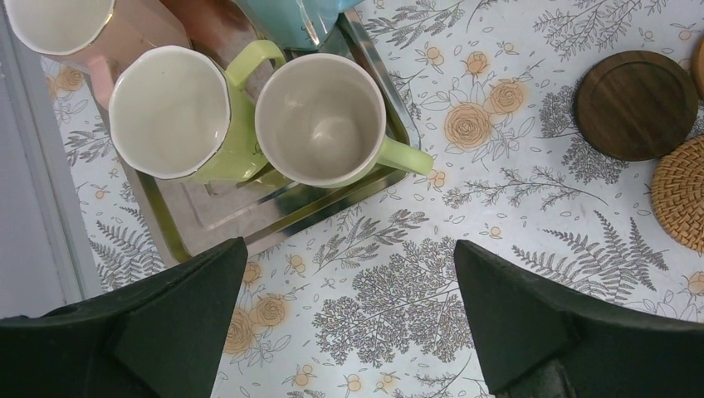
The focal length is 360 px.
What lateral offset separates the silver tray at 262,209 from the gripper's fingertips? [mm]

Probably 81 millimetres to the left.

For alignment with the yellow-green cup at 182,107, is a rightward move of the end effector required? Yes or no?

no

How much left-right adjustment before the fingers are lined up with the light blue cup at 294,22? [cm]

For the light blue cup at 294,22: 4.2 centimetres to the left.

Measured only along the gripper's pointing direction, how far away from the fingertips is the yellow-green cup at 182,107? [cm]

15.4 centimetres along the approach axis.

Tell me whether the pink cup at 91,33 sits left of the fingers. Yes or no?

yes

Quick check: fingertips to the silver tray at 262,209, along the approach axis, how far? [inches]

4.9 inches forward.

